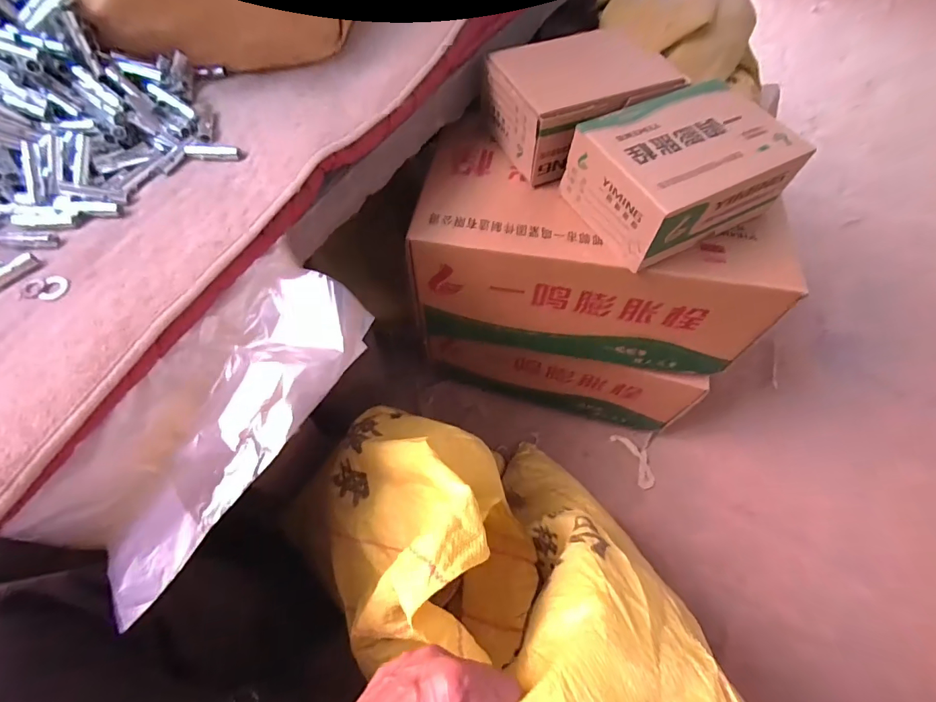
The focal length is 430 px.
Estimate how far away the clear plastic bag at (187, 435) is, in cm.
30.9
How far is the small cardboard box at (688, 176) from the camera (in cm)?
42.9
